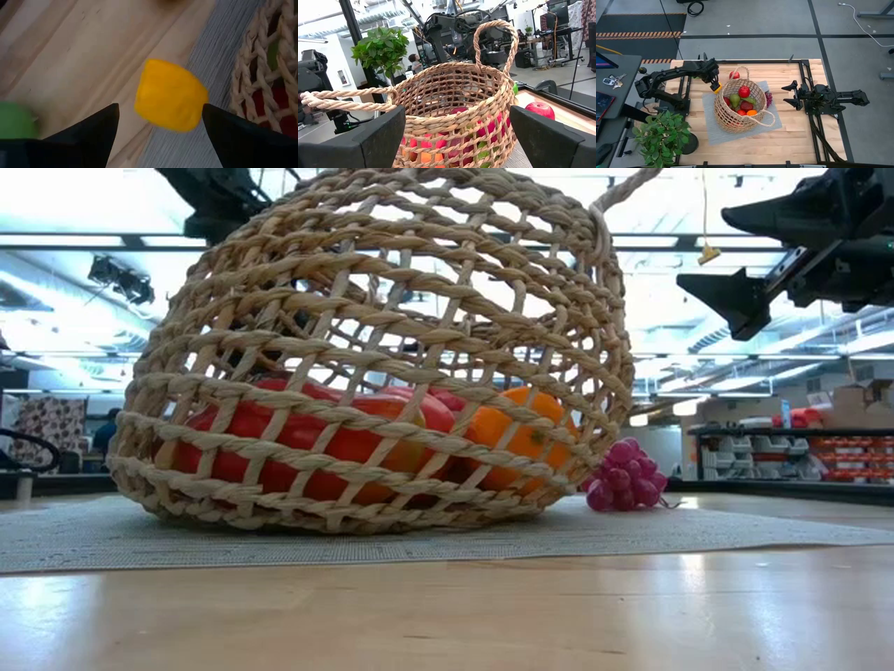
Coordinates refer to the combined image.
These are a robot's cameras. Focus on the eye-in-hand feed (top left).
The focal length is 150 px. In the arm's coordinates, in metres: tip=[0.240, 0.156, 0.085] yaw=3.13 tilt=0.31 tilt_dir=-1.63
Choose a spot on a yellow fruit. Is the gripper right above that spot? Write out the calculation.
Yellow fruit: pixel (170, 95)
Going straight down, the gripper lands at: (162, 108)
Error right in the picture ≈ 0.006 m
Error up in the picture ≈ 0.011 m
Picture right, in the arm's axes = (cos(yaw), sin(yaw)) = (cos(3.13), sin(3.13)) = (-1.000, 0.012)
Picture up, in the arm's axes = (-sin(yaw), cos(yaw)) = (-0.012, -1.000)
Move = error right · picture right + error up · picture up = 0.006 · (-1.000, 0.012) + 0.011 · (-0.012, -1.000) = (-0.006, -0.011) m
Goal = tip + move = (0.240, 0.156) + (-0.006, -0.011) = (0.234, 0.145) m
Length of the move = √((-0.006)² + (-0.011)²) = 0.013 m
Lined up (within 0.02 m)? 0.013 < 0.02, so yes
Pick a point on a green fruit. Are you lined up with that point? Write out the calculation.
Green fruit: pixel (13, 122)
Going straight down, the gripper lands at: (162, 108)
Error right in the picture ≈ -0.164 m
Error up in the picture ≈ -0.024 m
Picture right, in the arm's axes = (cos(yaw), sin(yaw)) = (cos(3.13), sin(3.13)) = (-1.000, 0.012)
Picture up, in the arm's axes = (-sin(yaw), cos(yaw)) = (-0.012, -1.000)
Move = error right · picture right + error up · picture up = -0.164 · (-1.000, 0.012) + (-0.024) · (-0.012, -1.000) = (0.164, 0.022) m
Goal = tip + move = (0.240, 0.156) + (0.164, 0.022) = (0.404, 0.178) m
Length of the move = √(0.164² + 0.022²) = 0.165 m
Lined up (within 0.02 m)? 0.165 ≥ 0.02, so no
